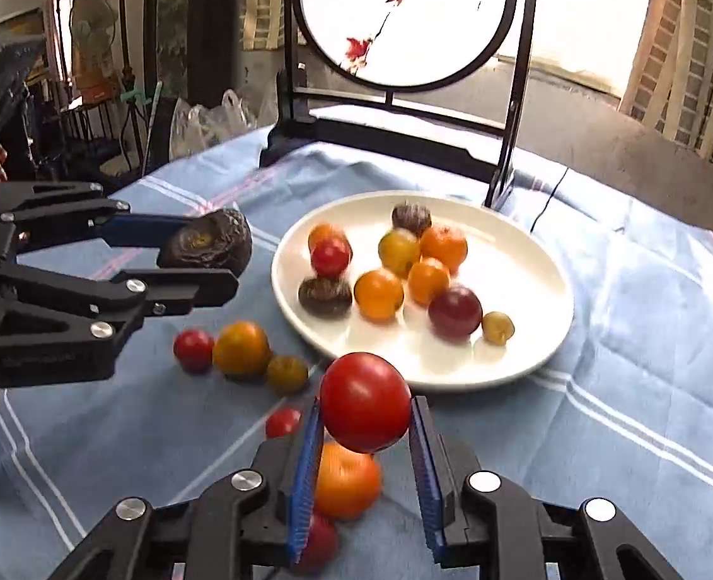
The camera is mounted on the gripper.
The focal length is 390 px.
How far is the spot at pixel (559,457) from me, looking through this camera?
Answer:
0.217 m.
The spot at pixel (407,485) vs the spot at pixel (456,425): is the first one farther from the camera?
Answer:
No.
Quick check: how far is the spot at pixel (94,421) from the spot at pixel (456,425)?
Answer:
0.259 m.
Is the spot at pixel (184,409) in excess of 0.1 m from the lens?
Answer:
Yes.
